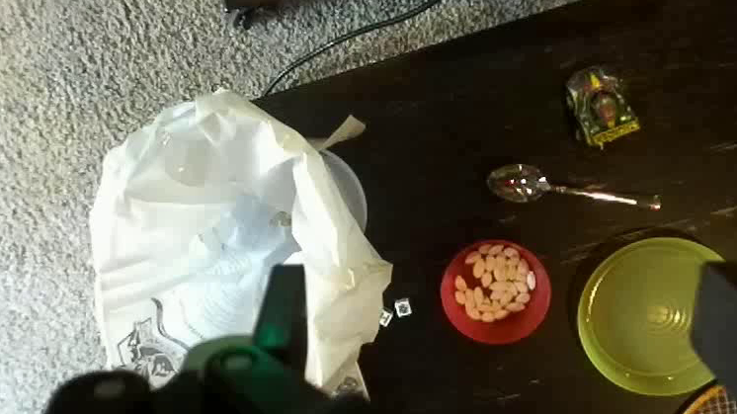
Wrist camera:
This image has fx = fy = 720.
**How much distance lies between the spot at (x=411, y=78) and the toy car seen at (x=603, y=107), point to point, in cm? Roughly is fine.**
Best guess: 21 centimeters.

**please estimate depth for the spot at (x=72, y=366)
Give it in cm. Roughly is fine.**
Somewhere near 140 centimeters.

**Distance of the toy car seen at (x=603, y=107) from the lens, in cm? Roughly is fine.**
About 79 centimeters from the camera.

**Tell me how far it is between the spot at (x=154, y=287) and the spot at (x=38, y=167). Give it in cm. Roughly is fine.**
Just about 87 centimeters.

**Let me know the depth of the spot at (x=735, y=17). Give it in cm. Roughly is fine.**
77 centimeters from the camera.

